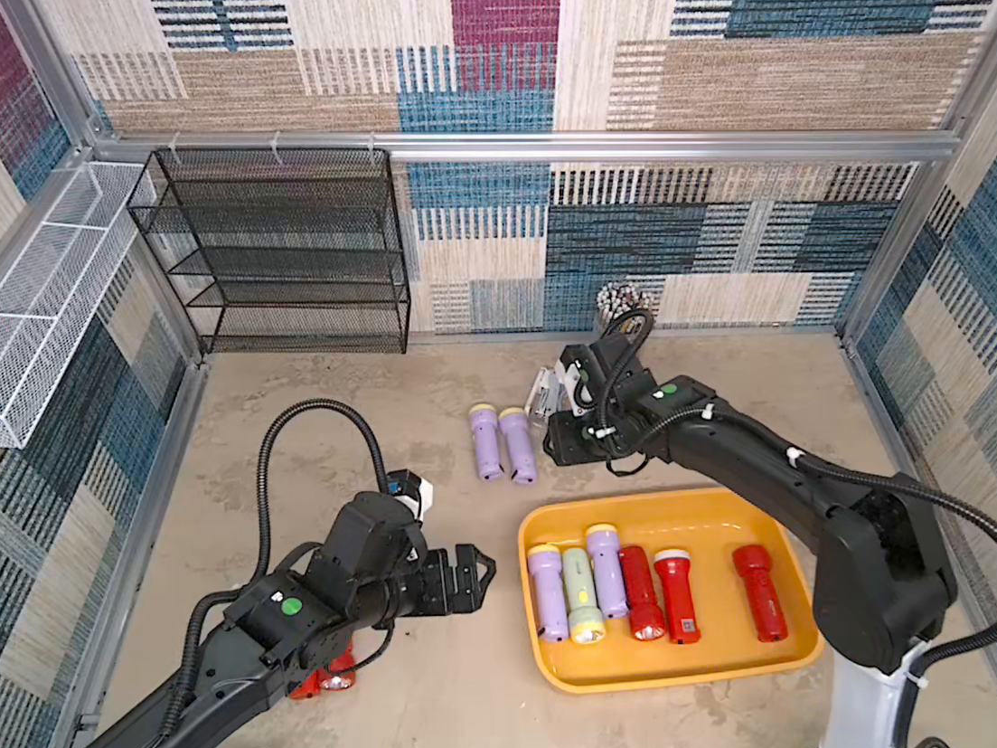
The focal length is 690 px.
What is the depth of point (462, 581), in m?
0.684
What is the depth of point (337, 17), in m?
0.836
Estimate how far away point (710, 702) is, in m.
0.839
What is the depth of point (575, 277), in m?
1.181
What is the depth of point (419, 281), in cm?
116.6
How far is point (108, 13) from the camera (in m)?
0.827
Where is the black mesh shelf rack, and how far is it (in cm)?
(265, 244), 111.0 cm
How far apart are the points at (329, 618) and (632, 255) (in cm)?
81.1
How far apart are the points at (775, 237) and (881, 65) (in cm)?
28.3
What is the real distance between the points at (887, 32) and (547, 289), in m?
0.588
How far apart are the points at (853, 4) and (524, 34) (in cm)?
40.2
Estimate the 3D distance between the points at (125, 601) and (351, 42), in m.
0.824
